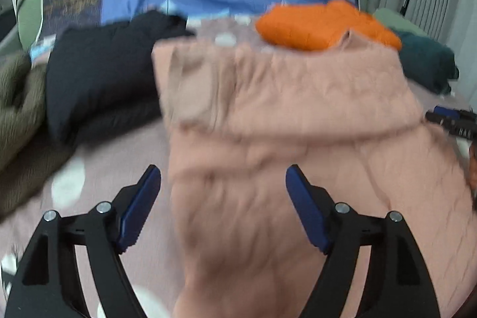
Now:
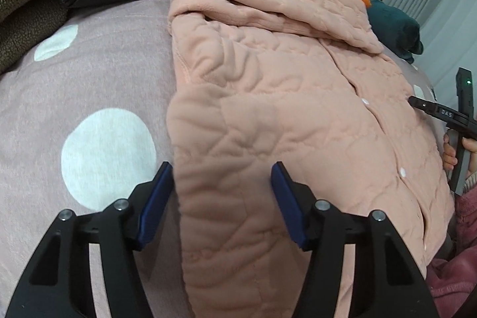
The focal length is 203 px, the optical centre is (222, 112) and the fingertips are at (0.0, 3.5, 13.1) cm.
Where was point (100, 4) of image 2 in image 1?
[101, 138]
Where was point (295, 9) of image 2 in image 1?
[320, 128]
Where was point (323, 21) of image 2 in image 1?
[355, 129]
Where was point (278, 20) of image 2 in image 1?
[298, 152]
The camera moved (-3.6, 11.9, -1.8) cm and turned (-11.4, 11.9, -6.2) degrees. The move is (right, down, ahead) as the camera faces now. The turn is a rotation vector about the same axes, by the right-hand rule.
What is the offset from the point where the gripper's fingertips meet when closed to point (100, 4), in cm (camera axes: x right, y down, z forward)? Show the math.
Match in image 1: (101, 138)
Lens distortion: too large to triangulate
Depth ~ 21.0 cm
Right of the camera ~ -16.6 cm
Down from the camera ~ -14.6 cm
From the fingertips = (right, down, depth) - fingertips = (-16.6, -14.6, 21.0) - (0.0, 3.5, 13.1) = (-16.6, -18.1, 7.9) cm
Would closing now pinch that exact spot? no
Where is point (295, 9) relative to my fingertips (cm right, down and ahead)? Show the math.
Match in image 1: (320, 128)
Lens distortion: too large to triangulate
Depth ~ 22.9 cm
Right of the camera ~ 9.6 cm
Down from the camera ~ -13.5 cm
From the fingertips = (right, down, depth) - fingertips = (9.6, -13.5, 22.9) - (0.0, 3.5, 13.1) = (9.6, -17.0, 9.8) cm
Would closing now pinch that exact spot? no
